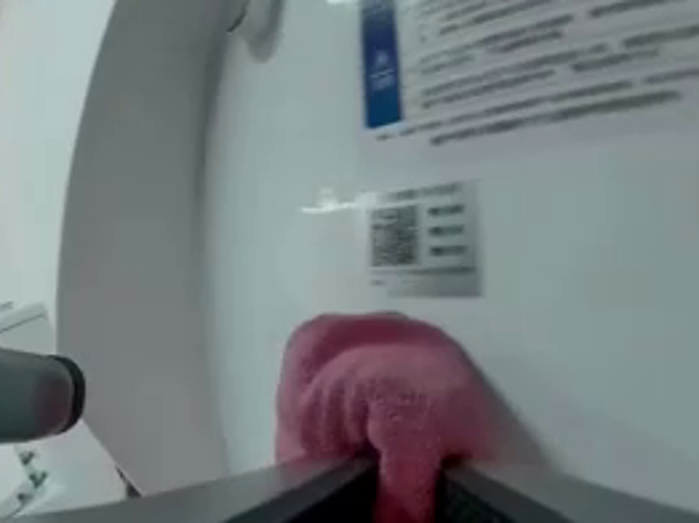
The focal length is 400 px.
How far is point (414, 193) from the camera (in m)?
0.139
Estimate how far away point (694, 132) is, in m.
0.092
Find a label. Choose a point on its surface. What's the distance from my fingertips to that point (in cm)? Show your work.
Where the fingertips would meet: at (379, 447), depth ≈ 10.7 cm
Label: at (425, 236), depth ≈ 13.7 cm
Forward = object depth − fingertip depth = 13.7 − 10.7 = 3.0 cm
Right of the fingertips ≈ 1.4 cm
Down from the fingertips ≈ -6.0 cm
Straight-line distance = √(forward² + right² + down²) = √(3.0² + 1.4² + (-6.0)²) = 6.9 cm
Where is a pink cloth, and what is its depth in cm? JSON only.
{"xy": [388, 388], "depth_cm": 10.8}
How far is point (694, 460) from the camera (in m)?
0.095
